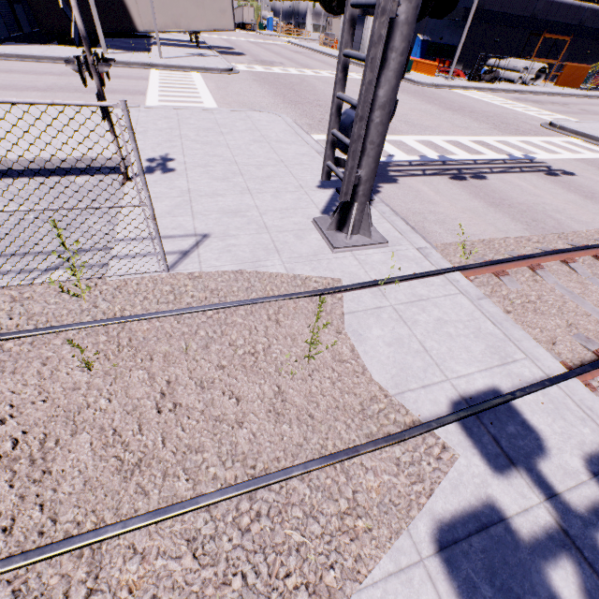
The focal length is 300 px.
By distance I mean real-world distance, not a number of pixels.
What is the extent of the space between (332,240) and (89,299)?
368 cm

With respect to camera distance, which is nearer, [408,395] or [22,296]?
[408,395]

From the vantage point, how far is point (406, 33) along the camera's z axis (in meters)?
3.57

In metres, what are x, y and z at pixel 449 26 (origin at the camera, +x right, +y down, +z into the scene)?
(17.85, -32.42, 35.59)

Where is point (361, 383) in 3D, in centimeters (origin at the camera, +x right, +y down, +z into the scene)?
(68, 92, 329)

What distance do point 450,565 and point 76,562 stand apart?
2.62m

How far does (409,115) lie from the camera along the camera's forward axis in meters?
15.6

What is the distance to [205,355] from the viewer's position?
10.8 feet

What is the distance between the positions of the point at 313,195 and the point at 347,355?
4396mm

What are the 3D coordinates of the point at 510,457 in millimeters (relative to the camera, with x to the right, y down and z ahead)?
(2012, 1504, 2855)

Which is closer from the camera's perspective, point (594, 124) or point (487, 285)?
point (487, 285)

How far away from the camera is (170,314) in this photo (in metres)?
3.61

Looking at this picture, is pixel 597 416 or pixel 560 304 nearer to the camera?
pixel 597 416

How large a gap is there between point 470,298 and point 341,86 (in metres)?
3.62

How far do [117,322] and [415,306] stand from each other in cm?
385

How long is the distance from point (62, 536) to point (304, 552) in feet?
5.54

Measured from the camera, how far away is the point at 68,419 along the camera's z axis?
8.70ft

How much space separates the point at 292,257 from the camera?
193 inches

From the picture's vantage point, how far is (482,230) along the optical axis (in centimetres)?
683

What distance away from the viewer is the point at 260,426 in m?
2.78

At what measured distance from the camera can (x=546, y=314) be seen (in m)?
4.67

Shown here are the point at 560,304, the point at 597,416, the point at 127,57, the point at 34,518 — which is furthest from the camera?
the point at 127,57

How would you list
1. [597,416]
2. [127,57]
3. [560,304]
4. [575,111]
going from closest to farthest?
[597,416] < [560,304] < [127,57] < [575,111]
